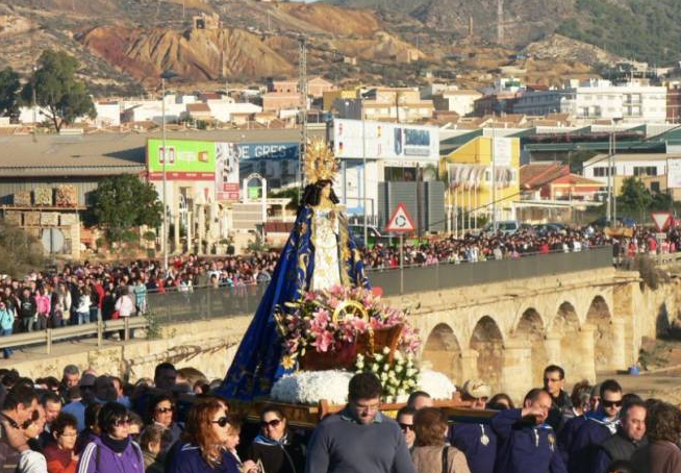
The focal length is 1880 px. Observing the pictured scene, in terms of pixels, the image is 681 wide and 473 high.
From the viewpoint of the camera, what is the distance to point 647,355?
60.7 meters

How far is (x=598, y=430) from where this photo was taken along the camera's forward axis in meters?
11.8

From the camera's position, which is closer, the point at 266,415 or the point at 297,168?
the point at 266,415

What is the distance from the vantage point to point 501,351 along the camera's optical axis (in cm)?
4754

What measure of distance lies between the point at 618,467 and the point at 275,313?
5.31 m

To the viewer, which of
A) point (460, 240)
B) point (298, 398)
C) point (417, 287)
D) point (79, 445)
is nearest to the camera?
point (79, 445)

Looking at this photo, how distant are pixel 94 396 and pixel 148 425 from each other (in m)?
2.29

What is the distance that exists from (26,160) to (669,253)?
2359 cm

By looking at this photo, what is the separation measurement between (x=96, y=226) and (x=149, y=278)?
2732cm

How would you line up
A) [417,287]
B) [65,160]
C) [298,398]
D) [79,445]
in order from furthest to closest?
[65,160], [417,287], [298,398], [79,445]

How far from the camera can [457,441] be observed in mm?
11524

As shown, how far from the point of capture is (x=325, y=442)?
31.3 ft

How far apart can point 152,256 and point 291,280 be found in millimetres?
42863

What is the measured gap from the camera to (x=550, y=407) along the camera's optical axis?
12.8 meters

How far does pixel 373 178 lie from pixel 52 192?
718 inches

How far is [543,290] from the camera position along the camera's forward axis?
163 ft

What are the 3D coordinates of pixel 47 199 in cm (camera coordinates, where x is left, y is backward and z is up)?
(992, -6369, 125)

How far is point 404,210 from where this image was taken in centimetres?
3545

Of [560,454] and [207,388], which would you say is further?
[207,388]

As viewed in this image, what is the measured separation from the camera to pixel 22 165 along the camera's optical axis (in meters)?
68.4

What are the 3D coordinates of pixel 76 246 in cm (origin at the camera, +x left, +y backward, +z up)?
(810, -5771, -30)

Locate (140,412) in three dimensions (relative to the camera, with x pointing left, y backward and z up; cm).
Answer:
(143, -1341, -125)
